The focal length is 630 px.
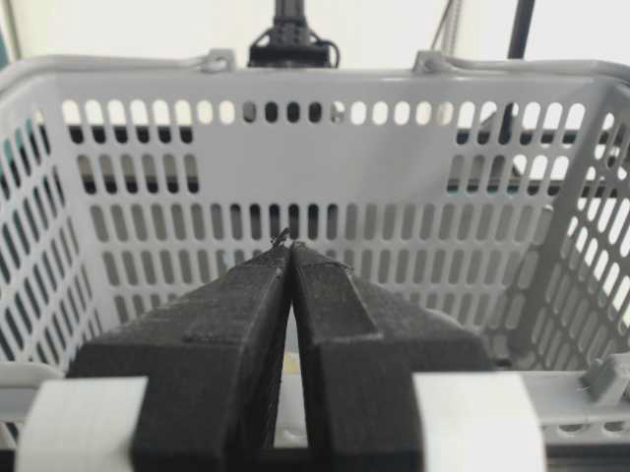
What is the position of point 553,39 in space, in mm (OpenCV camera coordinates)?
(471, -362, 1175)

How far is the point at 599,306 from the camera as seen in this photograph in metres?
0.457

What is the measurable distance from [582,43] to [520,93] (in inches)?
35.70

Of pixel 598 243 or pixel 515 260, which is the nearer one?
pixel 598 243

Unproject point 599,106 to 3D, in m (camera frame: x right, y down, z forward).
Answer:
(0.201, -0.085, 0.423)

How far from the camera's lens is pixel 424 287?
54.0 cm

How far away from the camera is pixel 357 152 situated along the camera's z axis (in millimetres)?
446

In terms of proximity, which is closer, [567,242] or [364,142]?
[364,142]

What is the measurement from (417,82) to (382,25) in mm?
769

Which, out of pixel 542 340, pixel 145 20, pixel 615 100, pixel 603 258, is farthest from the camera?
pixel 145 20

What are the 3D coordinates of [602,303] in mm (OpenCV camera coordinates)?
(220, 53, 458)

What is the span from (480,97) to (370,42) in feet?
2.506

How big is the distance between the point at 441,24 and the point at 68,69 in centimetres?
84.3

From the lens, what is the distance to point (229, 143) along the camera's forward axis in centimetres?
43.7

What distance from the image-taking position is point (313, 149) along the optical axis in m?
0.442

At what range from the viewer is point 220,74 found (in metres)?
0.394

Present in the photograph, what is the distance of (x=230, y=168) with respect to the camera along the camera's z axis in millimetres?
449

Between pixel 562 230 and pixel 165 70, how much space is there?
33.3 cm

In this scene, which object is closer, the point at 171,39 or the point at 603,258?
the point at 603,258

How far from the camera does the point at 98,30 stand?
3.814 feet

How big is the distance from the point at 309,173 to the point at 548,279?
23.0cm

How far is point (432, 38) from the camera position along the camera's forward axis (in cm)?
112.6

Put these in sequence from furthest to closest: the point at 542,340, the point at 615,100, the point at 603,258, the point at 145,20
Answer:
the point at 145,20, the point at 542,340, the point at 603,258, the point at 615,100
